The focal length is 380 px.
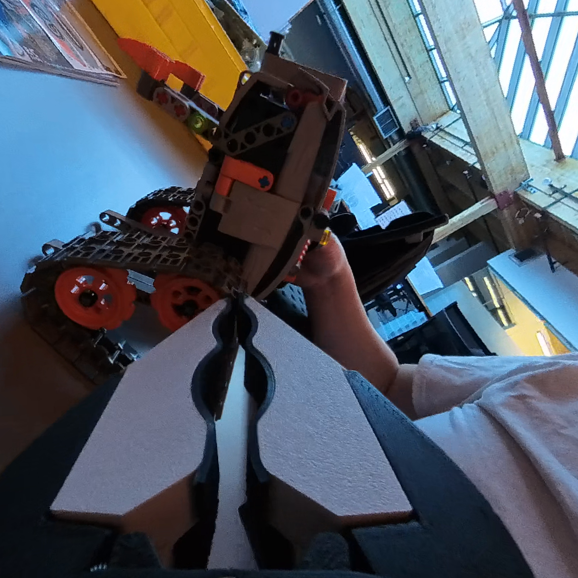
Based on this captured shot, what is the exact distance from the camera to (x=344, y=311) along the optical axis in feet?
1.51

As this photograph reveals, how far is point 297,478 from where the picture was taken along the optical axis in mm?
67

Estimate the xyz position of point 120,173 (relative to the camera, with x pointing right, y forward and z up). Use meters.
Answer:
(-0.142, 0.314, 0.094)

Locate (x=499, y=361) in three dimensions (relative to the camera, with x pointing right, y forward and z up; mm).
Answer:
(234, 468, -87)

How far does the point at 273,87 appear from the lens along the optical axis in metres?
0.17

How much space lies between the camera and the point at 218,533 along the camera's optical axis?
18.6cm

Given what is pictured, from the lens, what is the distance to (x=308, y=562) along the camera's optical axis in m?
0.05

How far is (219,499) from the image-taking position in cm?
20.1

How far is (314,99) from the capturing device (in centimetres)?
17.3

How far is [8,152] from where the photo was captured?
0.677ft

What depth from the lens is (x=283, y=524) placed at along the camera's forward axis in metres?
0.07
